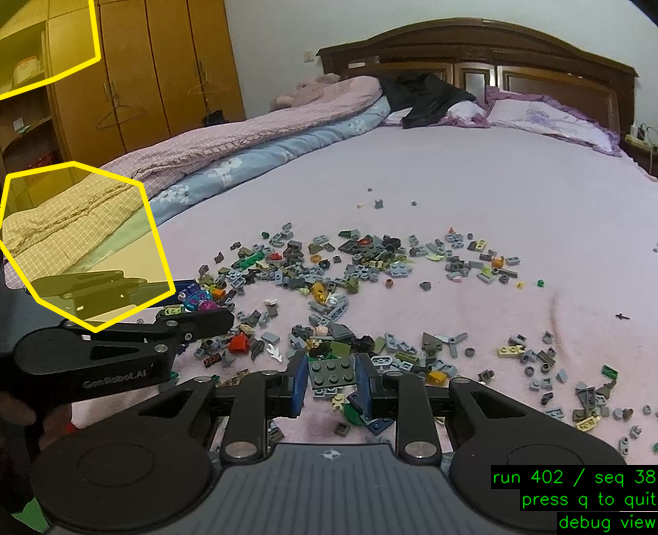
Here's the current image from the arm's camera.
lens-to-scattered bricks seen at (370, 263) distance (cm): 31.5
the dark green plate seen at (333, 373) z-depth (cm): 13.2
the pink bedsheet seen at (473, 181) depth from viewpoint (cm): 51.6
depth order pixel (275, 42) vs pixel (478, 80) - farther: pixel (275, 42)
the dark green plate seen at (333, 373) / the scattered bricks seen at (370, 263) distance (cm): 19.7
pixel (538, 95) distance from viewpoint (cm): 113.3
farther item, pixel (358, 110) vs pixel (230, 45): pixel (230, 45)
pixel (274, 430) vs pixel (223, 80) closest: pixel (274, 430)
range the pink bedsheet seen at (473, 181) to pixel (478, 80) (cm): 140.4
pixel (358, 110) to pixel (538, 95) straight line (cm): 103.5
